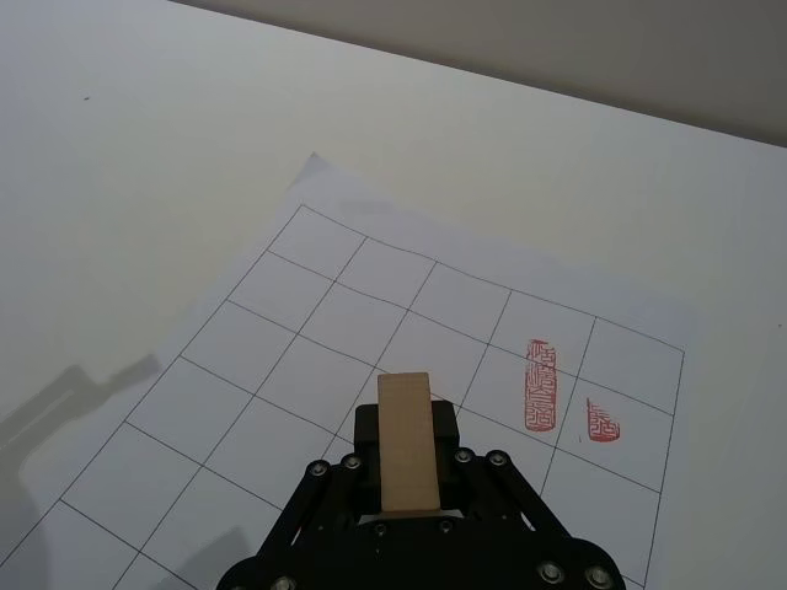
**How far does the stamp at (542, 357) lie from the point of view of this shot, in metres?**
approximately 0.210 metres

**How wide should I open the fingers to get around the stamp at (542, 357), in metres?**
approximately 0.014 metres

